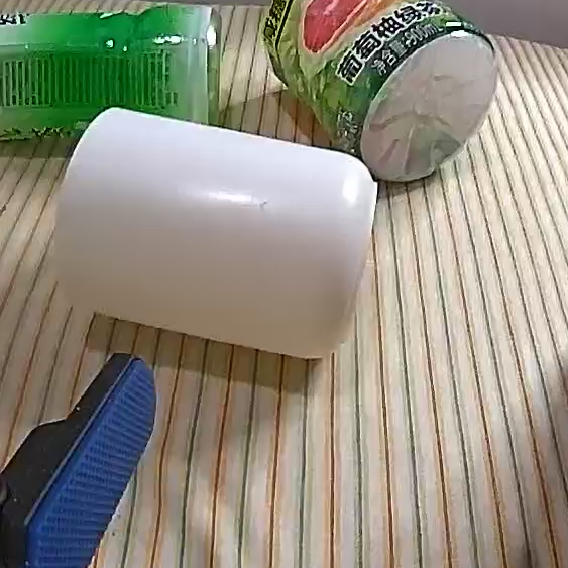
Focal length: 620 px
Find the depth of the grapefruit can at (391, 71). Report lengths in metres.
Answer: 0.246 m.
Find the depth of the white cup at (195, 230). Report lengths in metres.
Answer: 0.180 m.
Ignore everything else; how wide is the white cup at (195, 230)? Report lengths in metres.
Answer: 0.067 m.
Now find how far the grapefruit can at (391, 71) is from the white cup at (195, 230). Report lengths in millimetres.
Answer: 109 mm.
